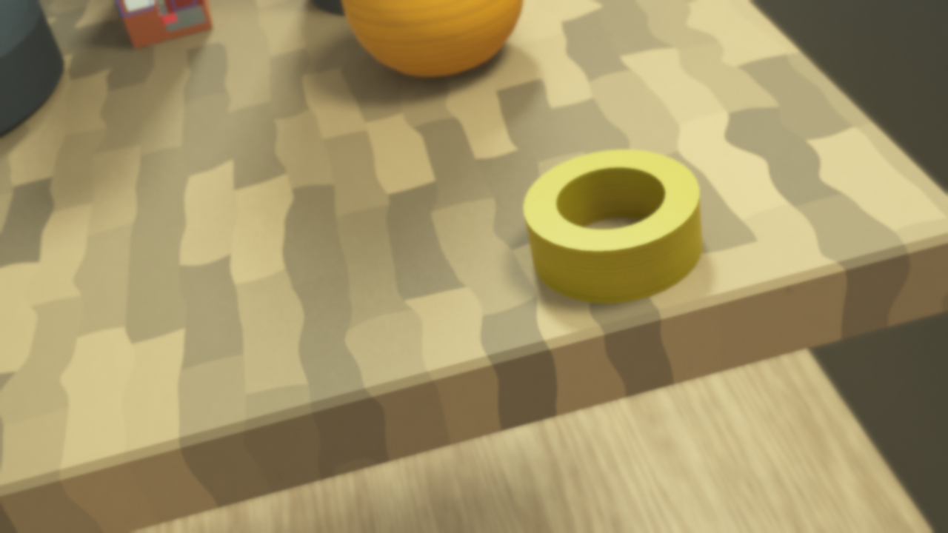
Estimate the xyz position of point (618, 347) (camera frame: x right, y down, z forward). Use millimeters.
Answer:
(41, 23, 323)

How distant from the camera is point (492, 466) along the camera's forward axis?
4.247ft

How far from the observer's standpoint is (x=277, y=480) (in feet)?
1.071

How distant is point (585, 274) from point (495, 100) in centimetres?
12.9

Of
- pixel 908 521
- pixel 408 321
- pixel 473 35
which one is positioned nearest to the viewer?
pixel 408 321

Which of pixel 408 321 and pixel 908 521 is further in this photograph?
pixel 908 521

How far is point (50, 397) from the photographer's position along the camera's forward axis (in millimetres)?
336

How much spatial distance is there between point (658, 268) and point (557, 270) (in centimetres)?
2.9

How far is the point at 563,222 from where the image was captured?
32.9 cm

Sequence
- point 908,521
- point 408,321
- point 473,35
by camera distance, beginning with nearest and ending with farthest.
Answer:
point 408,321 → point 473,35 → point 908,521

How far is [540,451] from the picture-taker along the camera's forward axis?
1.300 metres

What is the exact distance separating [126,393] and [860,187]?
0.227 metres

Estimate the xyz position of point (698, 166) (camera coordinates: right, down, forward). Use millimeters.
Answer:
(73, -33, 374)

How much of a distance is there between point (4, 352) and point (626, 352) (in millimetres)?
192

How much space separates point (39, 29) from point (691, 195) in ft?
1.007

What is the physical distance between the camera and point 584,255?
0.318 meters

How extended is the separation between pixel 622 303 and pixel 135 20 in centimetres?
30.0

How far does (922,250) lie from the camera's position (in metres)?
0.325

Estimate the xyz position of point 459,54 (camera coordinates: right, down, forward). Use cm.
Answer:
(-0.5, -7.9, 42.7)

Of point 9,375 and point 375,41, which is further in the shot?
point 375,41

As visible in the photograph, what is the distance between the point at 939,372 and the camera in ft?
3.339

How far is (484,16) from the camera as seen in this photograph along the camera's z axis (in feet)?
1.376

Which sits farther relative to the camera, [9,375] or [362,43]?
[362,43]
